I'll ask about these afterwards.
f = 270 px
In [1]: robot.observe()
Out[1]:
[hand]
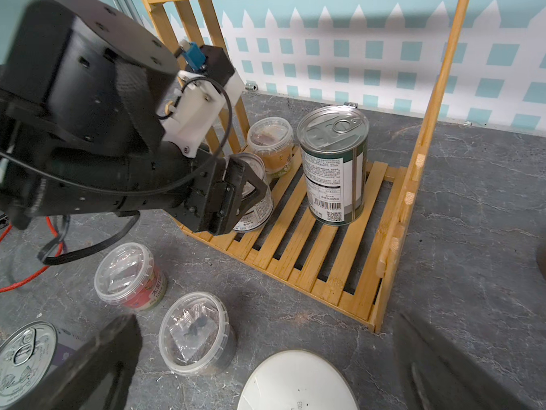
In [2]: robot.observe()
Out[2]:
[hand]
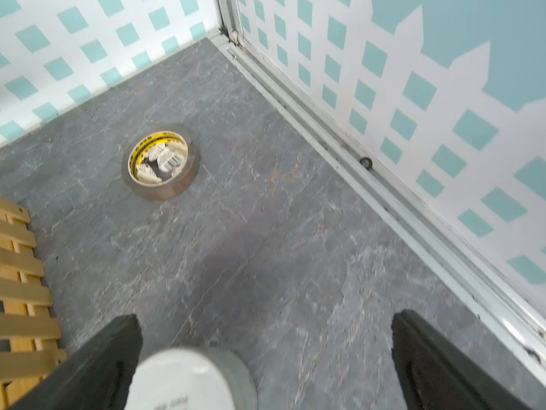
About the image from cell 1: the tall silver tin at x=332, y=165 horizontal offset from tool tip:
right 70 mm
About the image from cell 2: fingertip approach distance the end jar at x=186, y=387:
36 mm
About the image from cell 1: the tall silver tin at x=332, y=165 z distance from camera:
287 mm
